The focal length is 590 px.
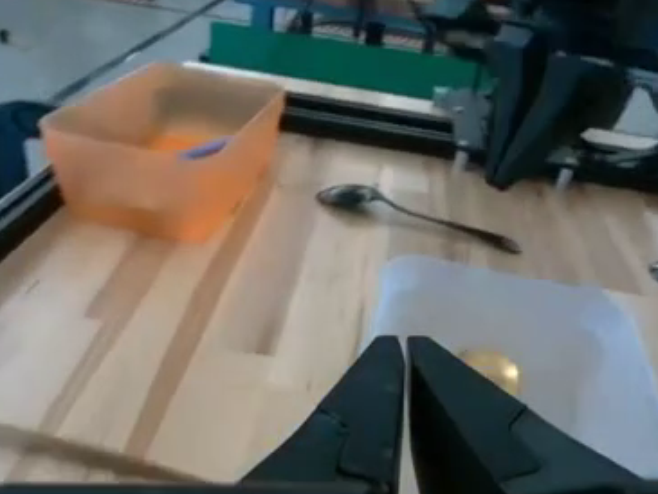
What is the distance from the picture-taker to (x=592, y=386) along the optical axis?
32.5 cm

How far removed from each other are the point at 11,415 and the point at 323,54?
1.383 meters

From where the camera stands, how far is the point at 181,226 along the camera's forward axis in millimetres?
415

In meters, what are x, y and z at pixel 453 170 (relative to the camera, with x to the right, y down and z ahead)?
(0.126, -0.077, 0.585)

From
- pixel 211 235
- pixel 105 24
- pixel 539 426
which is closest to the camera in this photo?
pixel 539 426

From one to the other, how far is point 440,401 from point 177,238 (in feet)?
1.199

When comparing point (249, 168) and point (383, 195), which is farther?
point (383, 195)

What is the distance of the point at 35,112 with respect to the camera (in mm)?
476

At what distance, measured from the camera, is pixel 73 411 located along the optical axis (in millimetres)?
283

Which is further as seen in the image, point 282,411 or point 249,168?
point 249,168

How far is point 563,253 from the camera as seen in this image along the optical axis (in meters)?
0.469

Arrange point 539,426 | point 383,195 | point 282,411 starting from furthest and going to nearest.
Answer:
point 383,195 > point 282,411 > point 539,426

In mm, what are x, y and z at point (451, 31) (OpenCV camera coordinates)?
(78, -136, 369)

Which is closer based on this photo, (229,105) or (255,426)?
(255,426)

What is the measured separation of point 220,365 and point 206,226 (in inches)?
5.07

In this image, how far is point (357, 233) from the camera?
0.460 meters

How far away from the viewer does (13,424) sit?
0.273 m

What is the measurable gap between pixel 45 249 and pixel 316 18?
1.480m

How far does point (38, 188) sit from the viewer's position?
430mm

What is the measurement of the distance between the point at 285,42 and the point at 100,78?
6.927 feet

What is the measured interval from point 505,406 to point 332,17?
5.556 feet

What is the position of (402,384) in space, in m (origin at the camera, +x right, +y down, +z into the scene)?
(0.011, 0.020, 0.082)

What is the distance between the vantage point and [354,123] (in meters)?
0.615
